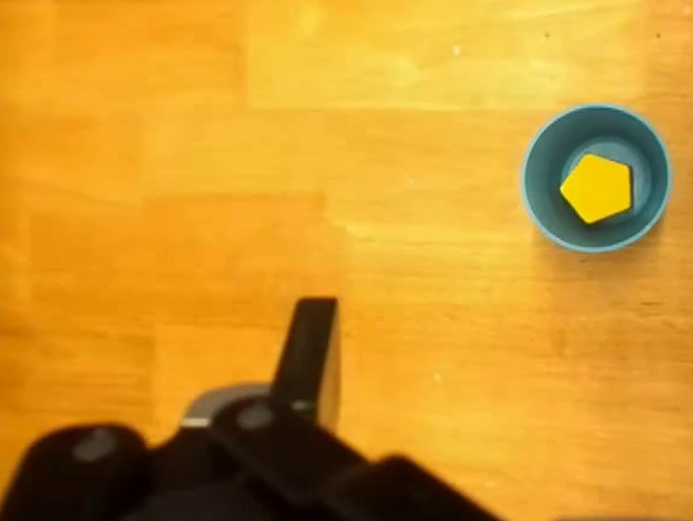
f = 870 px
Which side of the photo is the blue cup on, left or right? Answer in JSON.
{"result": "right"}
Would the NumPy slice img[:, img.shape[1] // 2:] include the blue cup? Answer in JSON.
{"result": "yes"}
